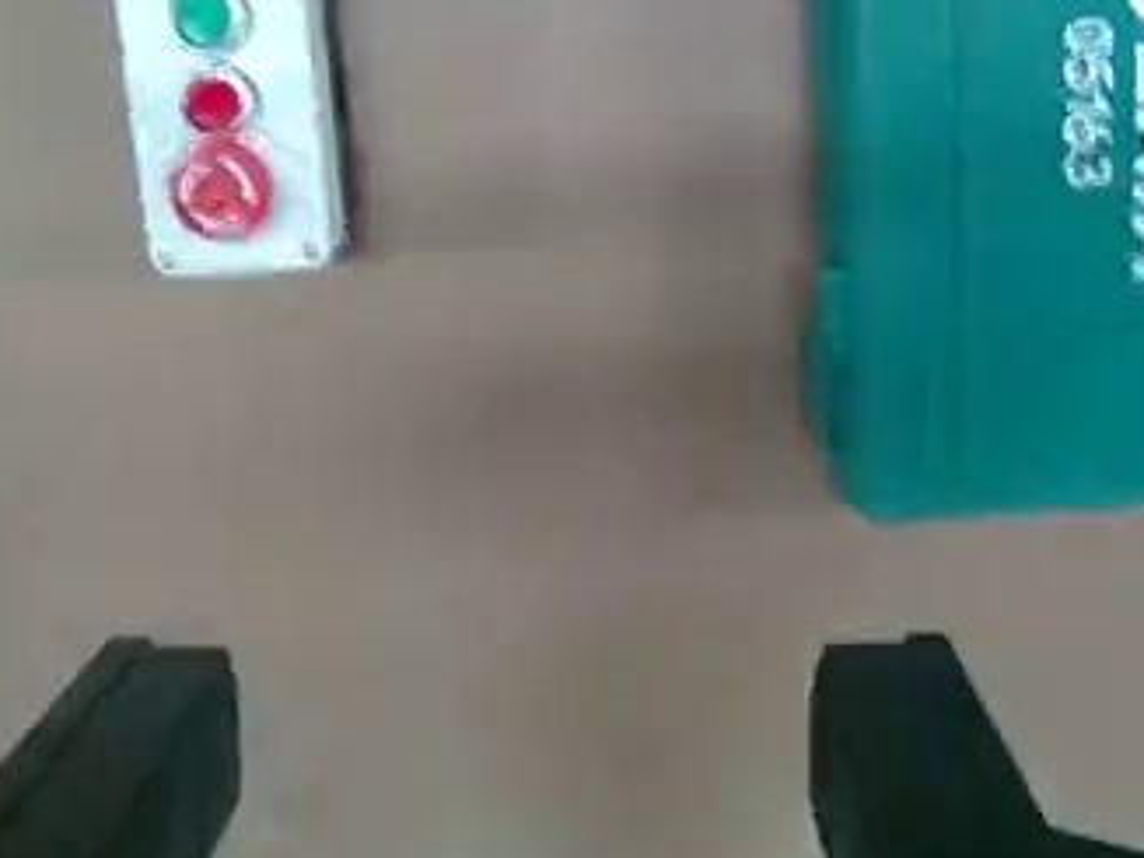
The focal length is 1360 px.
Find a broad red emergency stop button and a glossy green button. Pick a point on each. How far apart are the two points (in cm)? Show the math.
Broad red emergency stop button: pixel (225, 187), depth: about 51.1 cm
Glossy green button: pixel (208, 12), depth: about 50.4 cm
Offset in the image plane: about 6.5 cm
Depth offset = 51.1 - 50.4 = 0.7 cm
Total distance = sqrt(offset in the image plane^2 + depth offset^2) = sqrt(6.5^2 + 0.7^2) = 6.5 cm
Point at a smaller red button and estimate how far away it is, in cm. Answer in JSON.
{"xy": [215, 99], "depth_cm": 51.1}
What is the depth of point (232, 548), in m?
0.638
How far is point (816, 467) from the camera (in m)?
0.632
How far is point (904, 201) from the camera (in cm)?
52.8
